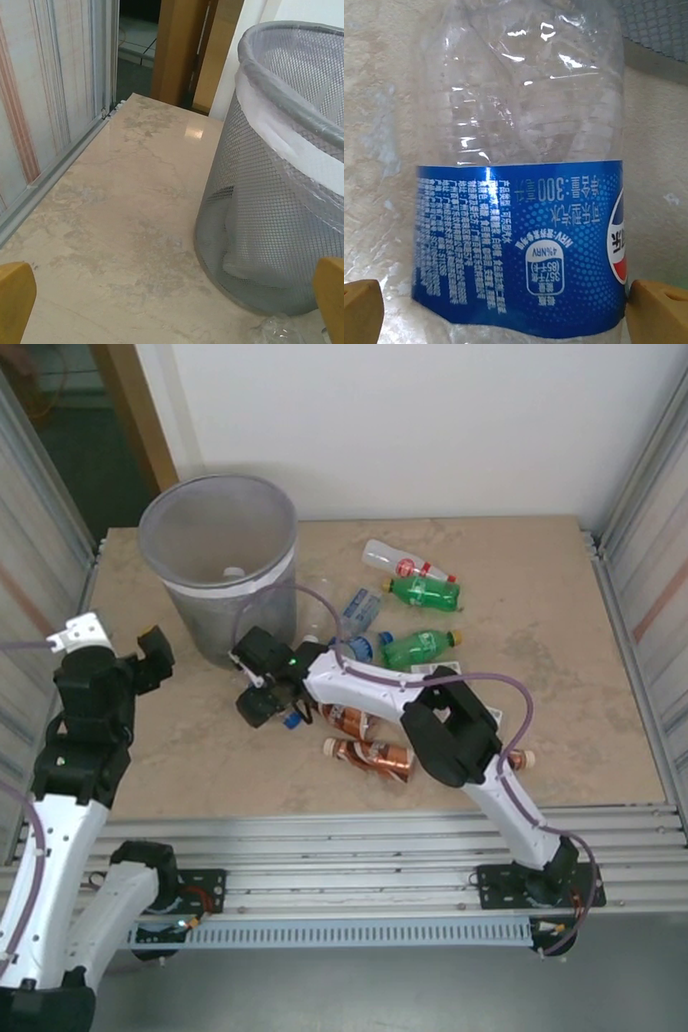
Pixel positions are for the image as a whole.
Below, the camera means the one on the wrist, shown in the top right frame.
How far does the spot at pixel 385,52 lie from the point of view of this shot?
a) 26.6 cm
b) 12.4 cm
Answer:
b)
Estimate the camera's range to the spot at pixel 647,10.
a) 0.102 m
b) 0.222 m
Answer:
a)
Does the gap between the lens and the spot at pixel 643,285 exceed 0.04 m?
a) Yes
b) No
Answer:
a)
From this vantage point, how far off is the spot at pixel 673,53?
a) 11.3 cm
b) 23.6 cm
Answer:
a)
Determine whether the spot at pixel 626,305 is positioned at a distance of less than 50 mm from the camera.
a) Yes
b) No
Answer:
b)
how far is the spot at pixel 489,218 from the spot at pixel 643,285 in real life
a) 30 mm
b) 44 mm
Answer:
b)
